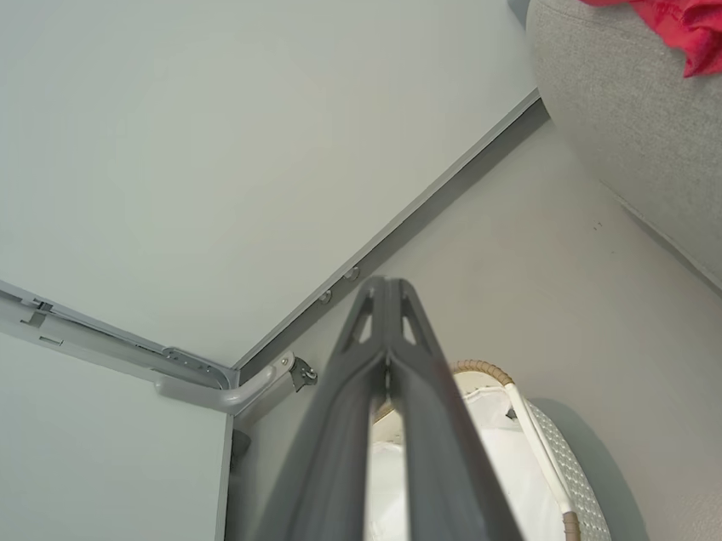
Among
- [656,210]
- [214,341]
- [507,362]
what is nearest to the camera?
[656,210]

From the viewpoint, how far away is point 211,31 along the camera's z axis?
61.8 centimetres

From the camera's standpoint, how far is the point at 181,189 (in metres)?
0.77

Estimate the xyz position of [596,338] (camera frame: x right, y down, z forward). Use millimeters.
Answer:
(302, 86, 520)

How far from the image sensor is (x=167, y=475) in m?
0.78

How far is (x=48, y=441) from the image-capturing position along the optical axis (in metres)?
0.68

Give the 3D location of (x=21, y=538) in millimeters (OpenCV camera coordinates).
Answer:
(-484, 383, 572)

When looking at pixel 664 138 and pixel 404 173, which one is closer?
pixel 664 138

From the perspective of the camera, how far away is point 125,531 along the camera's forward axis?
0.67m

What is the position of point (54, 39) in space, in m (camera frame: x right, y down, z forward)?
(-0.420, -0.317, 0.581)

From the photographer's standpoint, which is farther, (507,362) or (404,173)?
(404,173)

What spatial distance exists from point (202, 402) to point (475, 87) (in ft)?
2.78

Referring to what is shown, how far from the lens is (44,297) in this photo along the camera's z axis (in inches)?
34.26

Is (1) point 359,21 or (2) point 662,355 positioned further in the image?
(1) point 359,21

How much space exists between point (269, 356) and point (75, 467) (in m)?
0.51

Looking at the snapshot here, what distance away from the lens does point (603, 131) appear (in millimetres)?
337

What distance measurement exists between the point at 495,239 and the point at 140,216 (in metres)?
0.65

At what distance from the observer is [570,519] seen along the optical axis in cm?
31.1

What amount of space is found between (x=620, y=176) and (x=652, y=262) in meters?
0.21

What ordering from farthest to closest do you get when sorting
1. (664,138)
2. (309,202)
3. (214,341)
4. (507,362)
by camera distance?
1. (214,341)
2. (309,202)
3. (507,362)
4. (664,138)

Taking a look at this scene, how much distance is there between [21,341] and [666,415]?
39.09 inches

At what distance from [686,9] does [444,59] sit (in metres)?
0.52

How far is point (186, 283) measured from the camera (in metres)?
0.90
